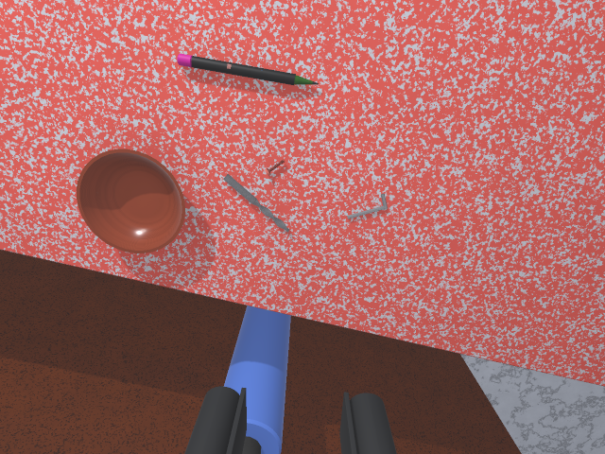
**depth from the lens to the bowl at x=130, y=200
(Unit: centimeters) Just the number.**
33.7

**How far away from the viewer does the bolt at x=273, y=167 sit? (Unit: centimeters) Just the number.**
32.4

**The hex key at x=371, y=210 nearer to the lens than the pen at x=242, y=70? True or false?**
False.

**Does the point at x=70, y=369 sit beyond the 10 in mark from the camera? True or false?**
True.

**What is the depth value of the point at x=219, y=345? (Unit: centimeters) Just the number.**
82.3

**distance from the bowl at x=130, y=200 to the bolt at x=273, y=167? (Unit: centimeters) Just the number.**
14.2

